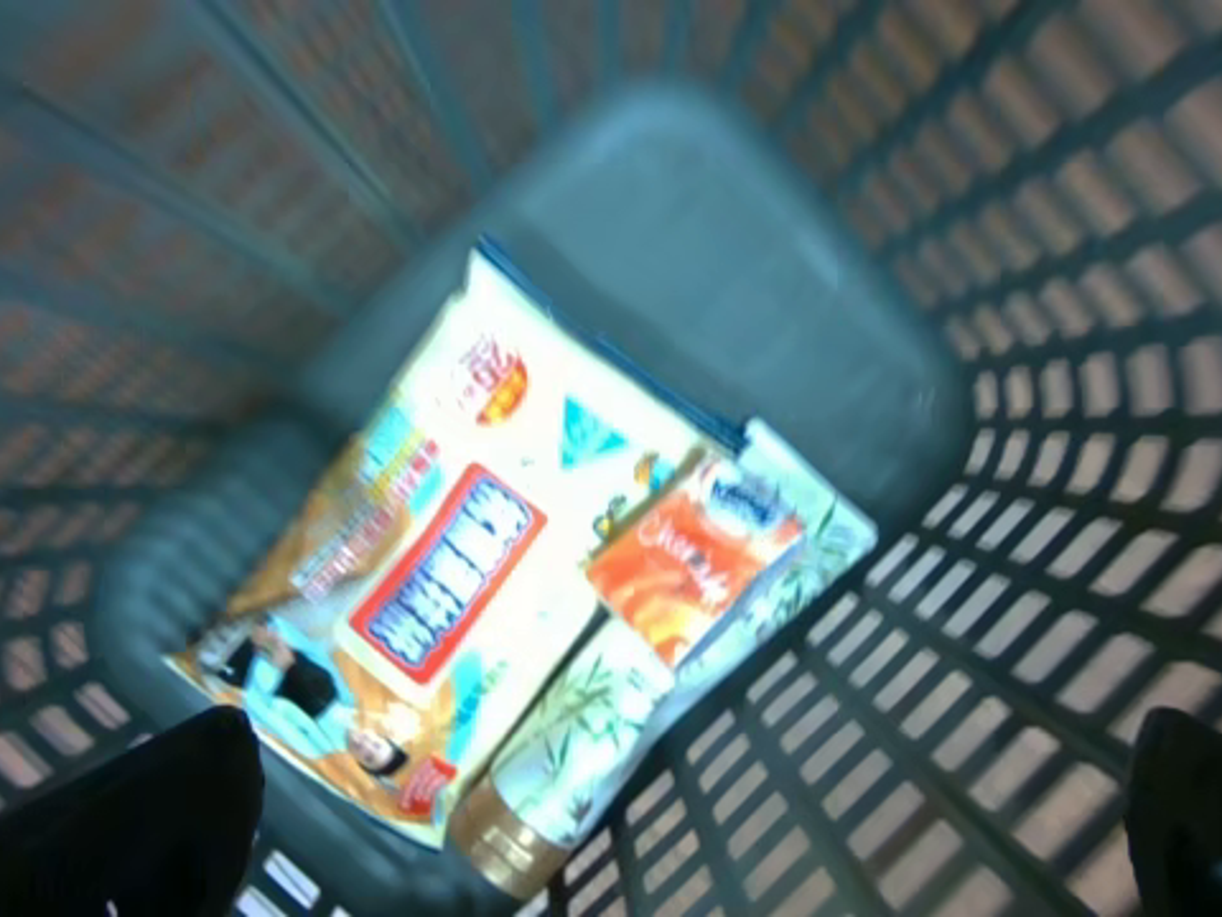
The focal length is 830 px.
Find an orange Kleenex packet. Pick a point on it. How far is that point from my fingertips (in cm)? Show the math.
Where the fingertips would meet: at (669, 753), depth ≈ 9.5 cm
Orange Kleenex packet: at (706, 546), depth ≈ 31.8 cm
Ahead = object depth - fingertip depth = 31.8 - 9.5 = 22.3 cm
Right of the fingertips ≈ 1.2 cm
Down from the fingertips ≈ -0.1 cm
Total distance = sqrt(ahead^2 + right^2 + down^2) = sqrt(22.3^2 + 1.2^2 + (-0.1)^2) = 22.3 cm
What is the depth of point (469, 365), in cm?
33.4
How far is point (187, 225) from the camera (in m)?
0.211
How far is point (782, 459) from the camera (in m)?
0.362
